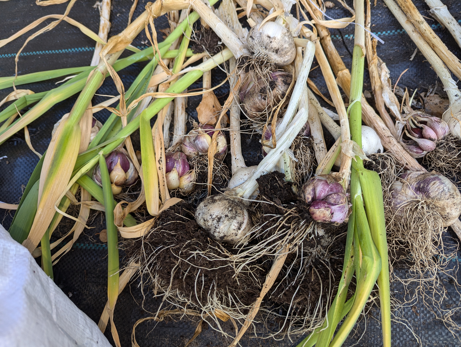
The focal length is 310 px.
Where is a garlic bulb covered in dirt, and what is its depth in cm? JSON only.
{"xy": [223, 218], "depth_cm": 27.3}
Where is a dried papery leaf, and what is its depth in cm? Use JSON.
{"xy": [54, 180], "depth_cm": 28.9}
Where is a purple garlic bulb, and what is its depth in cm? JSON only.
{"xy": [325, 199], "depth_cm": 25.5}
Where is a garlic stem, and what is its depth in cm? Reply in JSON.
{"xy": [234, 122], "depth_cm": 34.9}
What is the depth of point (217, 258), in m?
0.274
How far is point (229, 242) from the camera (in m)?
0.285
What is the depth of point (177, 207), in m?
0.303
